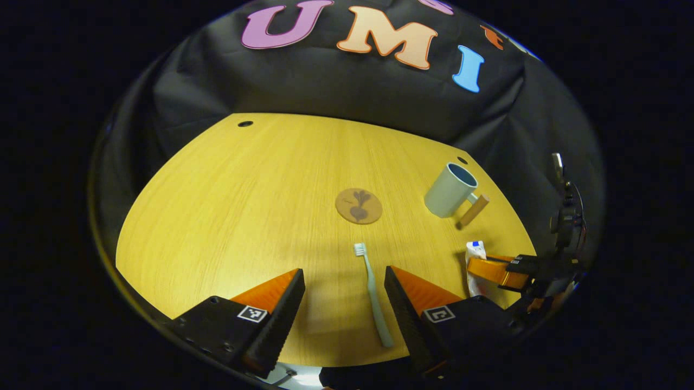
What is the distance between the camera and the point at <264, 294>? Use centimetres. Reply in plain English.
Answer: Estimated at 9.1 centimeters.
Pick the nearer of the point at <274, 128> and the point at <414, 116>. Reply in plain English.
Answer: Should be the point at <274, 128>.
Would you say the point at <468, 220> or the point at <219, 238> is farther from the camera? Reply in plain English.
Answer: Farther: the point at <468, 220>
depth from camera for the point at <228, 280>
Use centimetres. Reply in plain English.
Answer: Looks like 16.0 centimeters.
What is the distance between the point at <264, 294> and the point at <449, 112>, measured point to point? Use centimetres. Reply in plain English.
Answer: 81.3 centimeters
